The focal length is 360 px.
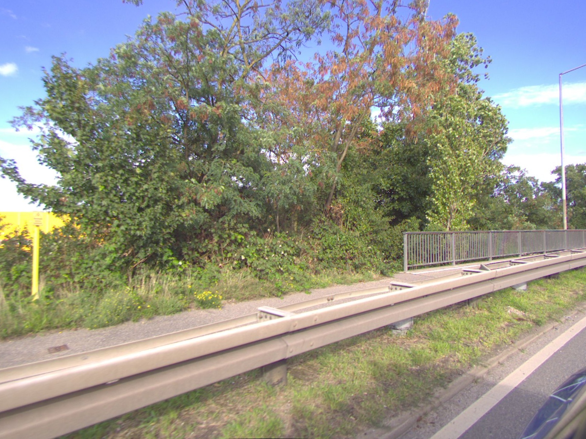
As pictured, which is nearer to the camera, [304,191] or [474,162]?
[304,191]

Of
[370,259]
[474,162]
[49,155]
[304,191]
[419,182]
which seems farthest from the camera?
[419,182]

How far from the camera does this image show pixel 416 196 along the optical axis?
16264mm

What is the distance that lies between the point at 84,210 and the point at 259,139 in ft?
11.7

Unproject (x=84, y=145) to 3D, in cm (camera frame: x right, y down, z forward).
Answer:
(-319, -110, 538)

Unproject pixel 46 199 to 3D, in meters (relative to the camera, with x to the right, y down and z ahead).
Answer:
(-3.88, -0.30, 5.49)

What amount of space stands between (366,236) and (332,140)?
2.97m

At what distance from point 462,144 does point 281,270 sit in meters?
7.83

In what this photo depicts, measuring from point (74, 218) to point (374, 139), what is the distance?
13890 mm

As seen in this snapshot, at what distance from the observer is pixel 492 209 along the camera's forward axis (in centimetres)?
2268

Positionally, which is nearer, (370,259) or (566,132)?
(370,259)

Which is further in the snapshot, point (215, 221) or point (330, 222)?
point (330, 222)

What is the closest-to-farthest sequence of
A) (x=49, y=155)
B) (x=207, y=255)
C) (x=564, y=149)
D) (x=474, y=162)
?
(x=49, y=155)
(x=207, y=255)
(x=474, y=162)
(x=564, y=149)

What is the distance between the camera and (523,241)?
1436cm

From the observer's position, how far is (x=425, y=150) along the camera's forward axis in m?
17.9

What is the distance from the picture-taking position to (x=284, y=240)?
885 centimetres

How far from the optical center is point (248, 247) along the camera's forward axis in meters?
7.40

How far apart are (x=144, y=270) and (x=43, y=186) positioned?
80.9 inches

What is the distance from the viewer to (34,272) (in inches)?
219

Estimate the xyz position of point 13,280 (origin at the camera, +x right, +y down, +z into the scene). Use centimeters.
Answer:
(-427, 89, 529)

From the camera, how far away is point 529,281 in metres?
7.48

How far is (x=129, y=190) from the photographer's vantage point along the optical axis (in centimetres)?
585

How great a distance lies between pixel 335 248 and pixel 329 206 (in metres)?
1.13
